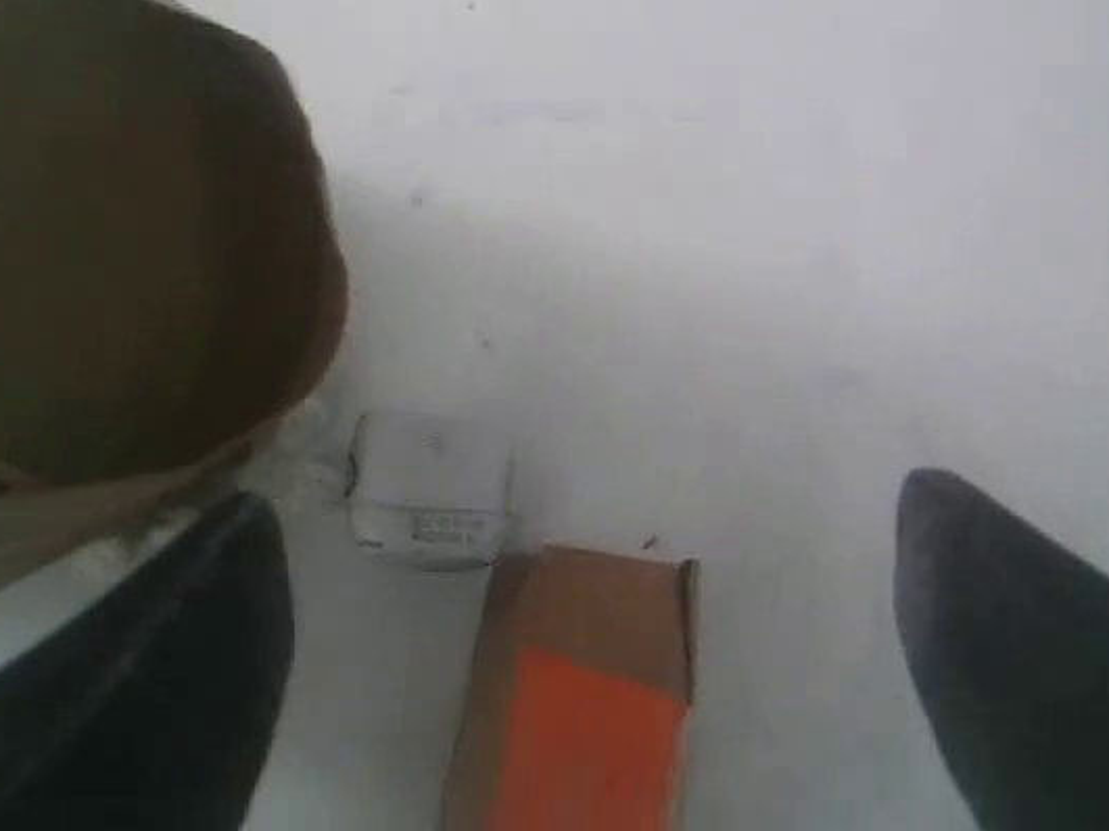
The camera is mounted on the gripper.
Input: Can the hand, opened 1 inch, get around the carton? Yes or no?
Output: No
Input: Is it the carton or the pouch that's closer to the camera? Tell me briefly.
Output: Should be the pouch.
